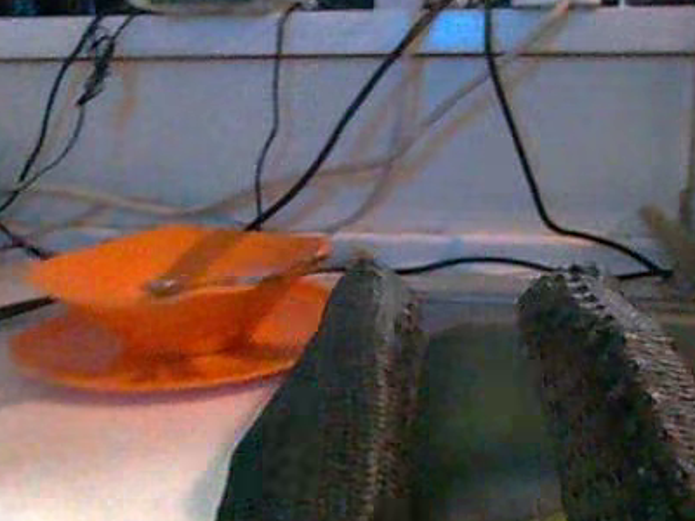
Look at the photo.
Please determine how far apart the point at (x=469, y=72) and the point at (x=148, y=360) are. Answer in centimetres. Around 34.3 centimetres, point to point.
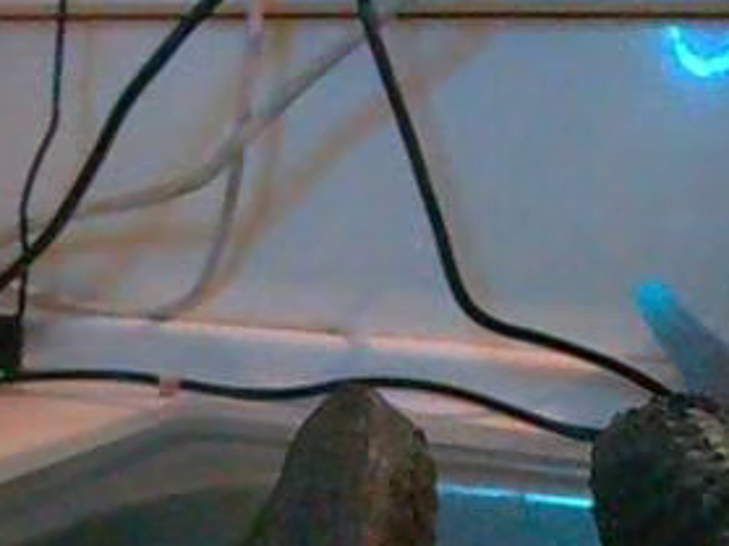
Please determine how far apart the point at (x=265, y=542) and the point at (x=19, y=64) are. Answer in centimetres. Around 55.5 centimetres, point to point.
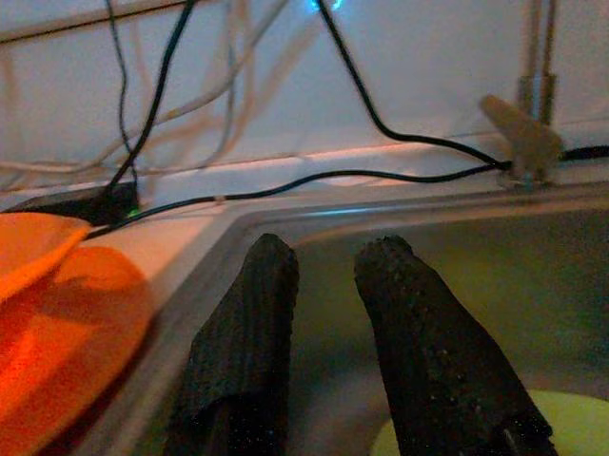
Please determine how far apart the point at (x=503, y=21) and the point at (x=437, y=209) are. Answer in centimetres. Around 16.6 centimetres, point to point.
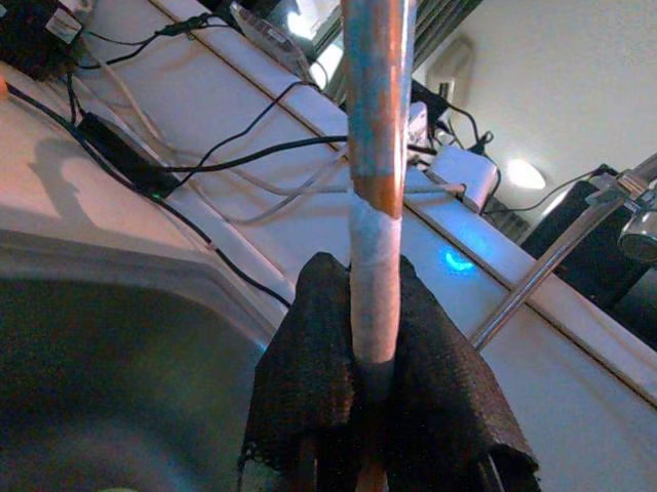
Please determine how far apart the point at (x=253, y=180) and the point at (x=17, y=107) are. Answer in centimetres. Around 26.0 centimetres, point to point.
